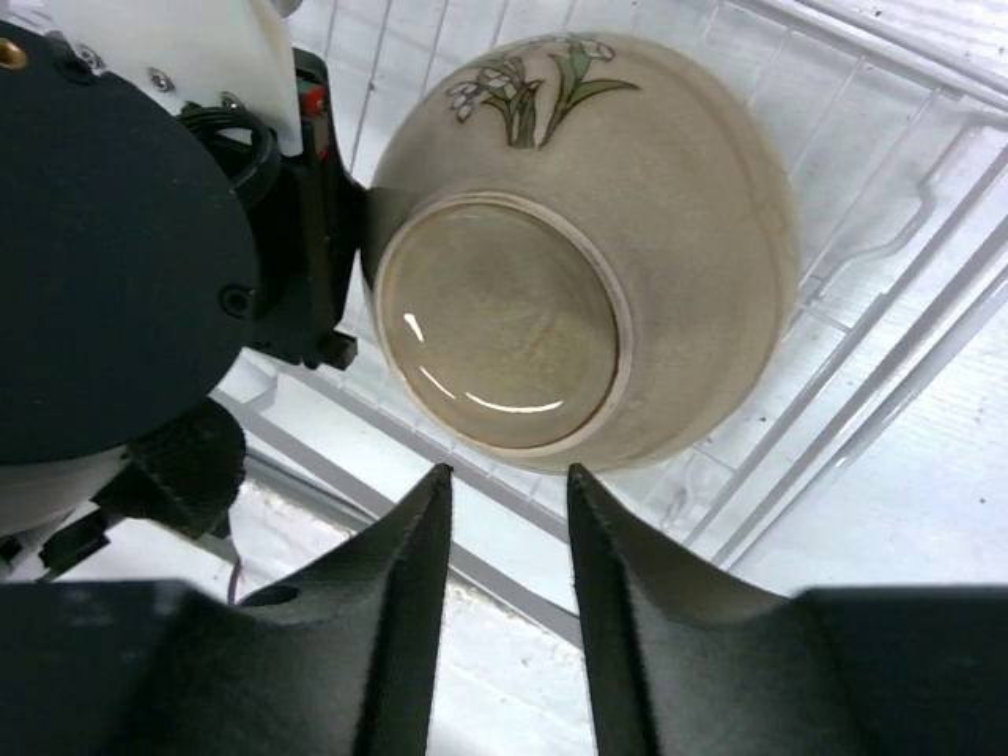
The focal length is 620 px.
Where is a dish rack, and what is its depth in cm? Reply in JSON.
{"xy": [887, 126], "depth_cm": 24.2}
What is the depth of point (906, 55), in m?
0.230
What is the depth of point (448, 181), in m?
0.189
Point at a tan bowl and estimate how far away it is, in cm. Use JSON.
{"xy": [583, 248], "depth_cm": 17.7}
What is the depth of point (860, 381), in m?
0.288
